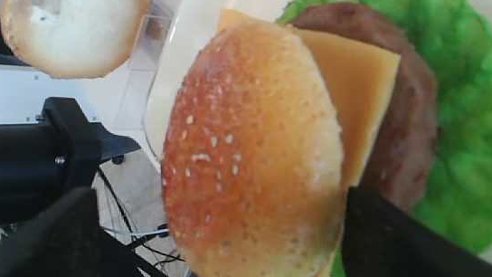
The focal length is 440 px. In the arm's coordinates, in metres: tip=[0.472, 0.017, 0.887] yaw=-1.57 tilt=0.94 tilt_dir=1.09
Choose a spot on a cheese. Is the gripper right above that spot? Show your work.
Cheese: at (359, 71)
Spot straight below the gripper: (220, 215)
Offset right in the image: about 0.017 m
Offset up in the image: about 0.043 m
Image right, in the arm's axes = (cos(yaw), sin(yaw)) = (cos(-1.57), sin(-1.57)) = (0.001, -1.000)
Image up, in the arm's axes = (-sin(yaw), cos(yaw)) = (1.000, 0.001)
Move = offset right * image right + offset up * image up = 0.017 * (0.001, -1.000) + 0.043 * (1.000, 0.001) = (0.043, -0.017) m
New position = tip + move = (0.472, 0.017) + (0.043, -0.017) = (0.515, 0.000) m
Distance to move = sqrt(0.043^2 + (-0.017)^2) = 0.046 m
Lined up (within 0.02 m)? 0.046 >= 0.02, so no
